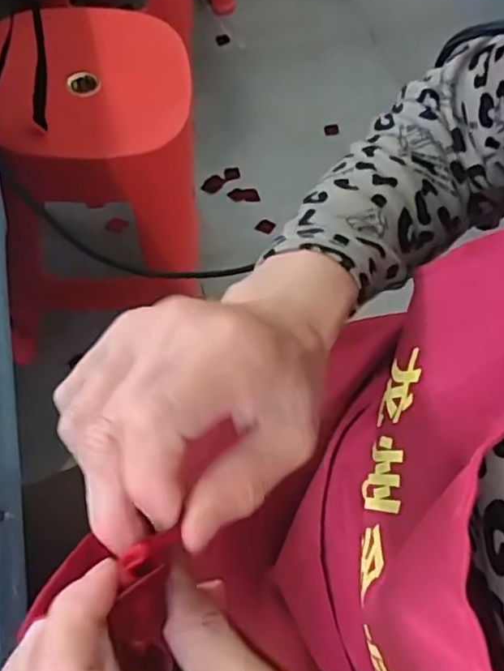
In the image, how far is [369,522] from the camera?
0.279m

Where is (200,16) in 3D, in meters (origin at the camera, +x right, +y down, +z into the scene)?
(-0.145, -0.820, 1.636)

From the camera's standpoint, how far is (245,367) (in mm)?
188

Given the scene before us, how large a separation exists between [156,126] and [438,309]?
599mm

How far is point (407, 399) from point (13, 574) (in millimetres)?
226

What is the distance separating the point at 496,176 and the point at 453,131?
32 millimetres

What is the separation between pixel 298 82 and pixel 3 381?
151.6cm

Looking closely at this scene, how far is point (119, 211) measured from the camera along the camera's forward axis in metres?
1.264

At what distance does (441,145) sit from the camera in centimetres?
33.7

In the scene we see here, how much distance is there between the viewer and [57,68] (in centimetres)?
80.6

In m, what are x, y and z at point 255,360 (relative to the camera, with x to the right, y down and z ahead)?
(0.000, 0.008, 0.190)

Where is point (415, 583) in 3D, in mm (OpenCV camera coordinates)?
(56, 87, 214)

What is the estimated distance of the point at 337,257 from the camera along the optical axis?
0.927 ft

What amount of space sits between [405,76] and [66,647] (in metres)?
1.820

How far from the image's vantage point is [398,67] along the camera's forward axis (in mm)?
1725

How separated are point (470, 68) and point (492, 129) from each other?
0.127 feet

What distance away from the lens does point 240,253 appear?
133.9cm

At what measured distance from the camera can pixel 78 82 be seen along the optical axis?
0.821 meters
